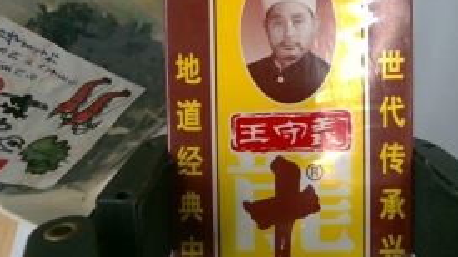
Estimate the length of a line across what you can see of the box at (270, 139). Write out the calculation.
True size ≈ 5.2 cm
Edge pixels: (170, 139), (412, 139)
Size in pixels = 412 - 170 = 242 px
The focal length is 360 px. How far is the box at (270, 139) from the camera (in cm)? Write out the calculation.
Depth = focal length * true size / size in pixels = 360 * 5.2 / 242 = 7.7 cm
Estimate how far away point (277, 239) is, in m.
0.079
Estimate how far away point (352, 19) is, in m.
0.077
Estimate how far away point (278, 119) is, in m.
0.079
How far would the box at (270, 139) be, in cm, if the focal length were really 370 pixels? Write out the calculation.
Depth = focal length * true size / size in pixels = 370 * 5.2 / 242 = 8.0 cm
